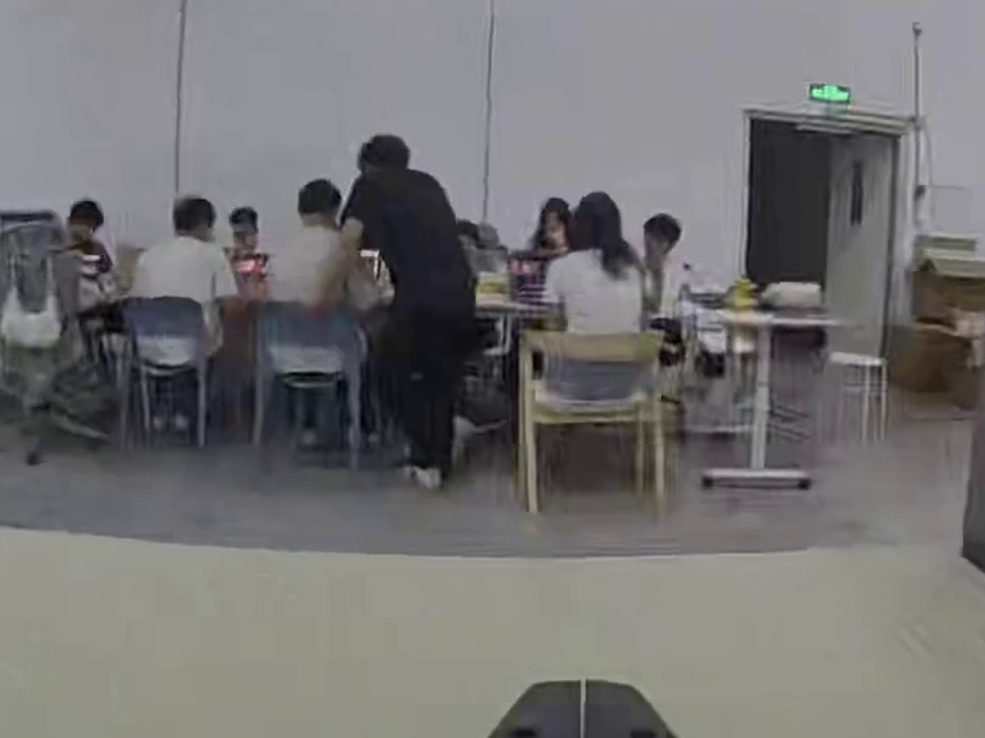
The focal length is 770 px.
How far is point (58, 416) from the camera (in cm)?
337.2
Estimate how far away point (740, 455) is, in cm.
380.0
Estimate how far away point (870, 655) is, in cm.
100.5
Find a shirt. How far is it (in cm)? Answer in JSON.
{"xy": [401, 209], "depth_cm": 288.1}
